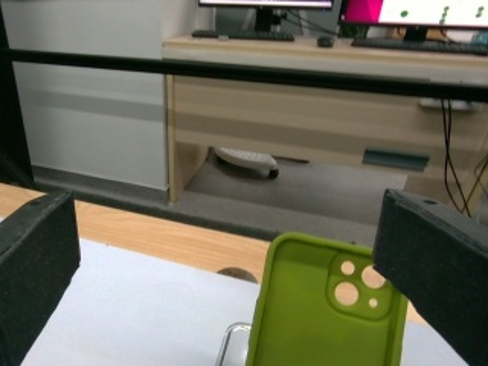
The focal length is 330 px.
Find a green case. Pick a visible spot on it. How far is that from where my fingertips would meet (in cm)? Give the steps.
Where the fingertips would meet: pixel (223, 201), depth ≈ 11.2 cm
Green case: pixel (325, 324), depth ≈ 18.7 cm
Ahead = object depth − fingertip depth = 18.7 − 11.2 = 7.5 cm
Right of the fingertips ≈ 6.4 cm
Down from the fingertips ≈ 7.4 cm
Straight-line distance = √(ahead² + right² + down²) = √(7.5² + 6.4² + 7.4²) = 12.3 cm
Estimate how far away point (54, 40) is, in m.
1.403
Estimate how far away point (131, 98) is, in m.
1.423
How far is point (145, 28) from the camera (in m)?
1.254
